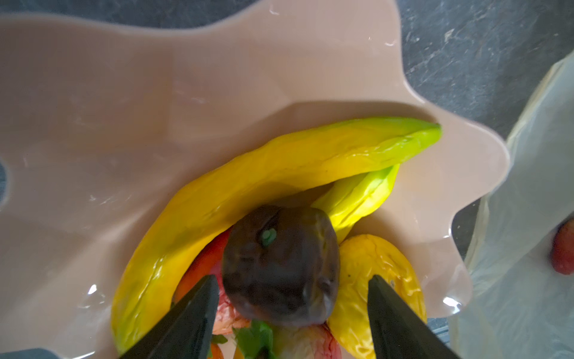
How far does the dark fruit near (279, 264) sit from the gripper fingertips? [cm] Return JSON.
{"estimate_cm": 1.9}
